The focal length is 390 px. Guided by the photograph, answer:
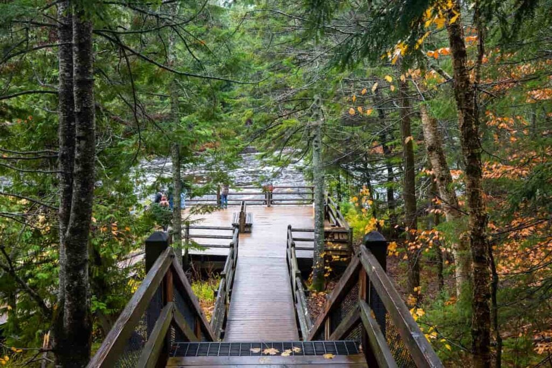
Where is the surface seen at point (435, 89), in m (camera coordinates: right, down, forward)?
(3.23, -1.92, 7.93)

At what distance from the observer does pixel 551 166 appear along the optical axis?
4199 mm

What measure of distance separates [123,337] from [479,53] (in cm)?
406

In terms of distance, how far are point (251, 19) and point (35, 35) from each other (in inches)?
170

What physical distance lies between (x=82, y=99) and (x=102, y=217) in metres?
4.69

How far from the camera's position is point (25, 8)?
3391 millimetres

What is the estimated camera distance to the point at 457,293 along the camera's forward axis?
812 cm

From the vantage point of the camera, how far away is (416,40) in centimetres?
380

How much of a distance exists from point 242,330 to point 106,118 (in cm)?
547

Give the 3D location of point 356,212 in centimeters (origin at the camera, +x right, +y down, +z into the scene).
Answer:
(458, 161, 2236)

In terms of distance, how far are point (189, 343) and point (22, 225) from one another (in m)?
5.47

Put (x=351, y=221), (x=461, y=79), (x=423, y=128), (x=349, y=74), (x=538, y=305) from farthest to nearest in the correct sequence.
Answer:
(x=351, y=221), (x=349, y=74), (x=423, y=128), (x=538, y=305), (x=461, y=79)

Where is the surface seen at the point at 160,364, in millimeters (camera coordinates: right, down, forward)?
(-879, 1379, 2982)

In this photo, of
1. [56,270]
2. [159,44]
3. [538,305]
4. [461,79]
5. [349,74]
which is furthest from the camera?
[349,74]

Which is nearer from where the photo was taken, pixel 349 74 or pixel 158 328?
pixel 158 328

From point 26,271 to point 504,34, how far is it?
8516 millimetres

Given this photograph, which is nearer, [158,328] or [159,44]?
[158,328]

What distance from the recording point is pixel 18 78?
574cm

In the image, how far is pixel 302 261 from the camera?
1503 cm

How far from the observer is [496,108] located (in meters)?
5.98

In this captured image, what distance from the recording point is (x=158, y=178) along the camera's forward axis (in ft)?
37.8

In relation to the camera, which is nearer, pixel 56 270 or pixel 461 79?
pixel 461 79

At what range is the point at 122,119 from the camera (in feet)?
25.8
